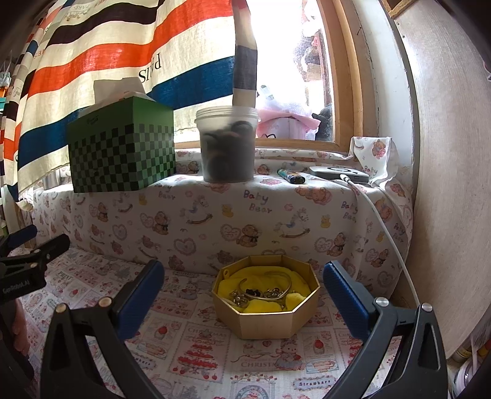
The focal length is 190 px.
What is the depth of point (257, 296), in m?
0.195
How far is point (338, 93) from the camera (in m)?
0.322
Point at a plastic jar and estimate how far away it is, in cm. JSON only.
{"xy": [227, 129], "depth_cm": 23.3}
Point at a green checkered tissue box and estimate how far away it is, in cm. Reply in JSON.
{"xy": [121, 144], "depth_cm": 20.9}
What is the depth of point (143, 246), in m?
0.286
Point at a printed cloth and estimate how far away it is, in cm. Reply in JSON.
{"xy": [181, 331], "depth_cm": 17.2}
